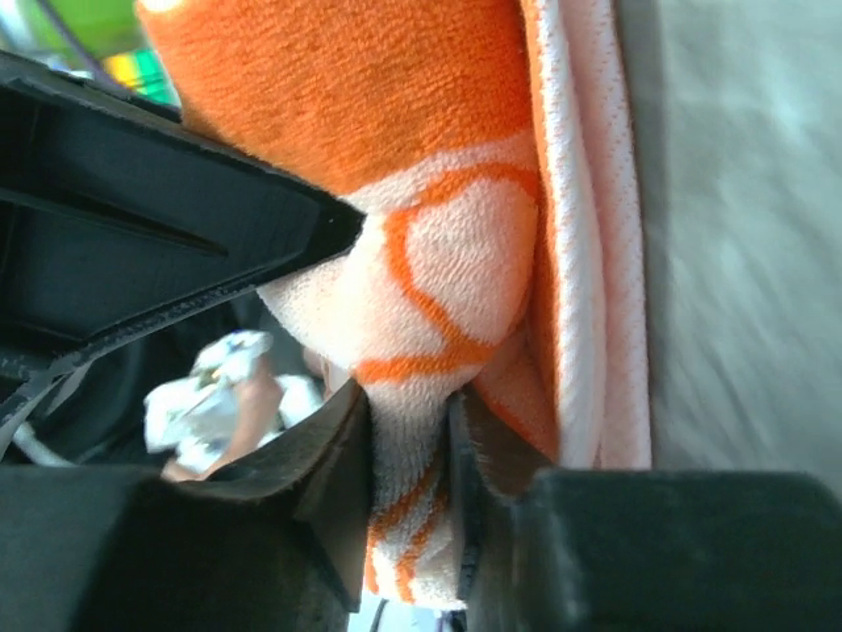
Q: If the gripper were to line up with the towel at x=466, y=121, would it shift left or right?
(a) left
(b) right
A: (b) right
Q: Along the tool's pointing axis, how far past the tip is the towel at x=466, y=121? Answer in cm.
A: 1.4 centimeters
